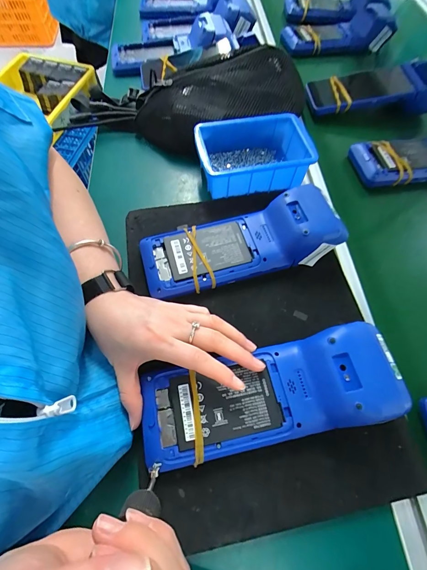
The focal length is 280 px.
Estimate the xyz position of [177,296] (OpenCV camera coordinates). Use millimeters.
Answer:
(-39, 12, 304)

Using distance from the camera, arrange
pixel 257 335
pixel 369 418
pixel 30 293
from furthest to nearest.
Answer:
pixel 257 335
pixel 369 418
pixel 30 293

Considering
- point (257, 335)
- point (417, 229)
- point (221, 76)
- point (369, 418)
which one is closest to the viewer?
point (369, 418)

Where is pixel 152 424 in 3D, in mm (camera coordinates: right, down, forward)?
(-52, 118, 237)

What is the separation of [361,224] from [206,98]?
654mm

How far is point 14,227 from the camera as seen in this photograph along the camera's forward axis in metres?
0.179

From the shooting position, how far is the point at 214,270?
0.305 m

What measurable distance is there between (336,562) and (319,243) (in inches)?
10.96

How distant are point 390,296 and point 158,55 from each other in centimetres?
100.5

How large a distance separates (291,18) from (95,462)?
89.2 centimetres

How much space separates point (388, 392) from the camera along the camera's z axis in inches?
9.02

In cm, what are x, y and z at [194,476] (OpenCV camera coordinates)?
(-1.6, 16.0, 23.3)

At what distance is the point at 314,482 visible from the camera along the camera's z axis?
0.792ft

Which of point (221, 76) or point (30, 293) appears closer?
point (30, 293)

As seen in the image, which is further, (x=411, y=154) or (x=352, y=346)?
(x=411, y=154)

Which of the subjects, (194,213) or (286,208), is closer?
(286,208)

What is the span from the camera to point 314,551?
226 millimetres

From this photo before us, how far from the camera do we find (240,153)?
0.413m

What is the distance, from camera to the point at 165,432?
0.788ft

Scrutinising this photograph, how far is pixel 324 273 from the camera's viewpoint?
1.087ft

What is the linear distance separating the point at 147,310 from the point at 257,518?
19.5cm

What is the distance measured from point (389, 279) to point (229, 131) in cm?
83.7

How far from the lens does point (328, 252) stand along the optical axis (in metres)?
0.324
